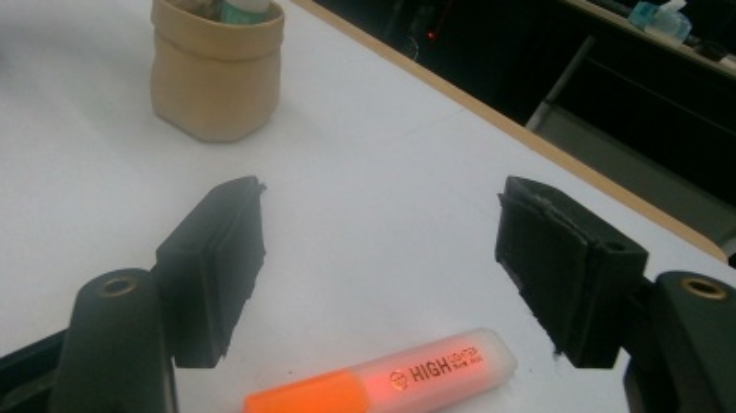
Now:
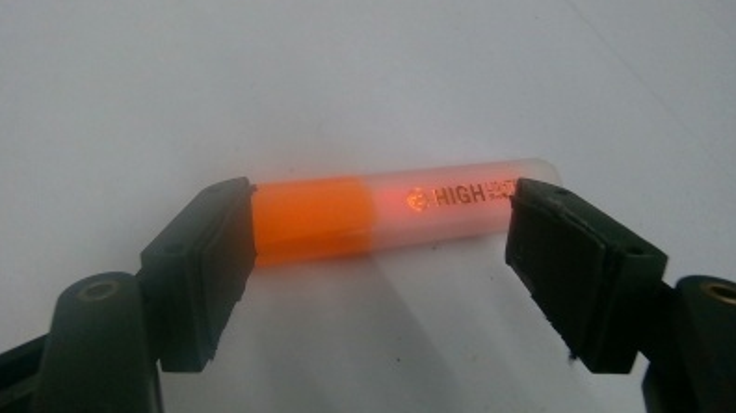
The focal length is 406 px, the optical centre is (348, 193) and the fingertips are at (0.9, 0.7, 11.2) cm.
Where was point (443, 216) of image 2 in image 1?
[421, 391]
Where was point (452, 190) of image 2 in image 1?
[424, 367]
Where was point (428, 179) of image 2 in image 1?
[403, 360]
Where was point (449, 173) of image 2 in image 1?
[417, 352]
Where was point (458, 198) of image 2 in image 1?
[429, 372]
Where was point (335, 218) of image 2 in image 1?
[336, 409]
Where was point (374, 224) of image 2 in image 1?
[368, 407]
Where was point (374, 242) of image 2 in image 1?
out of view
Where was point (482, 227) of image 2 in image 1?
[455, 395]
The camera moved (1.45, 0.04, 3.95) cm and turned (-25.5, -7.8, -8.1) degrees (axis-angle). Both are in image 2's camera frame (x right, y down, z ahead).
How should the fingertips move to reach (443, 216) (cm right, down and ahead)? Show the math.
Same point in image 1: (421, 391)
Lens distortion: small
Without the rotation = (421, 391) rotated by (25.5, 7.8, 8.1) degrees = (455, 211)
Parallax in x = 455 − 443 = 12 px
Pixels from centre = 455 − 348 = 107 px
Depth = (focal length × move right − pixels from centre × move ahead) ÷ parallax = (406 × 1.45 − 107 × 3.95) ÷ 12 = (588.7 − 422.65) ÷ 12 = 166.05 ÷ 12 = 13.8 cm
Right of the camera = (x − centre x) × depth ÷ focal length = (443 − 348) × 13.8 ÷ 406 = 3.2 cm
Down from the camera = (y − centre y) × depth ÷ focal length = (216 − 193) × 13.8 ÷ 406 = 0.8 cm
From the fingertips = (right, down, depth) − fingertips = (3.2, 0.8, 13.8) − (0.9, 0.7, 11.2) = (2.3, 0.1, 2.6) cm
Is that point where the fingertips would close? no
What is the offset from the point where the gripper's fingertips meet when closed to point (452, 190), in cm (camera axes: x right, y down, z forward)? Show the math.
Same point in image 1: (424, 367)
Lens distortion: small, but the point shifts too little to triangulate reliably
Estimated depth ≈ 13.4 cm
Right of the camera = (x − centre x) × depth ÷ focal length = (452 − 348) × 13.4 ÷ 406 = 3.4 cm
Down from the camera = (y − centre y) × depth ÷ focal length = (190 − 193) × 13.4 ÷ 406 = -0.1 cm
From the fingertips = (right, down, depth) − fingertips = (3.4, -0.1, 13.4) − (0.9, 0.7, 11.2) = (2.5, -0.8, 2.2) cm
Is that point where the fingertips would close? no
